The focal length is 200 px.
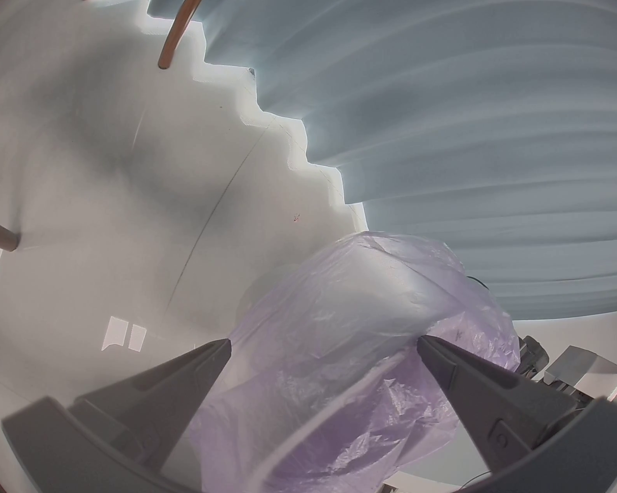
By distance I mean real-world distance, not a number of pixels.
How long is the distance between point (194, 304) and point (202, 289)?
0.120 feet

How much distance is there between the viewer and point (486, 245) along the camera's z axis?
2.087ft

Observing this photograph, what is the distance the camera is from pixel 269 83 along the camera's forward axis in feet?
1.248

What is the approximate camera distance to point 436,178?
1.738 ft

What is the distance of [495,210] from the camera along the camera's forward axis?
51.8 cm

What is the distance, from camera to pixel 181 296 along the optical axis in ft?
1.186

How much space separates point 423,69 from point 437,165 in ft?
0.952

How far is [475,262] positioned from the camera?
2.454 feet

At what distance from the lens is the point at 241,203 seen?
48.5 cm

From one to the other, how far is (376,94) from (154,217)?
55.6 centimetres

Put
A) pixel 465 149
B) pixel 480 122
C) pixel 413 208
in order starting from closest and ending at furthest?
1. pixel 480 122
2. pixel 465 149
3. pixel 413 208

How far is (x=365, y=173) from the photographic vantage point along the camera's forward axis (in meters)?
0.669

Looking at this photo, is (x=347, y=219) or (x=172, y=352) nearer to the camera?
(x=172, y=352)

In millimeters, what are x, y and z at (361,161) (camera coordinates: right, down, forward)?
(171, -277, 602)

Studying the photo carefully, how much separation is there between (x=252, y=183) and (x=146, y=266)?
0.319 meters

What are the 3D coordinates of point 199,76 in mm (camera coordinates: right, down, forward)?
(-301, -453, 397)

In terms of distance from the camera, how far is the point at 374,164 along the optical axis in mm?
620

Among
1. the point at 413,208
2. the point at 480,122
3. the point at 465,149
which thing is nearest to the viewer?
the point at 480,122

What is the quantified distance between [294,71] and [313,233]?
47.3 cm

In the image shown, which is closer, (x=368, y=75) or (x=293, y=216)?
(x=368, y=75)

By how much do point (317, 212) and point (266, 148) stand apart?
27.8 centimetres

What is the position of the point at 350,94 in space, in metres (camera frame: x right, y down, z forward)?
(0.097, -0.368, 0.404)

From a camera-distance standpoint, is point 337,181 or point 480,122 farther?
point 337,181
